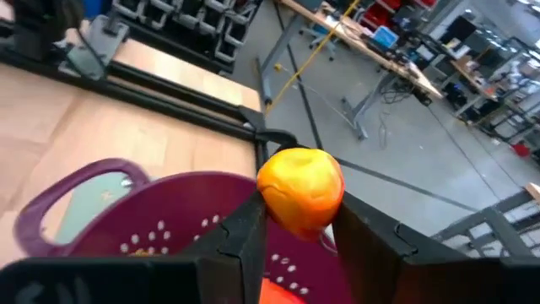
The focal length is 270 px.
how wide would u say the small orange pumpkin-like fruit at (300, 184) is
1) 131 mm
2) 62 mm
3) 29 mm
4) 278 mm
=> 3)
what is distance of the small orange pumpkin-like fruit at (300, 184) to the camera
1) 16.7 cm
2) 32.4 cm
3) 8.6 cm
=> 3)
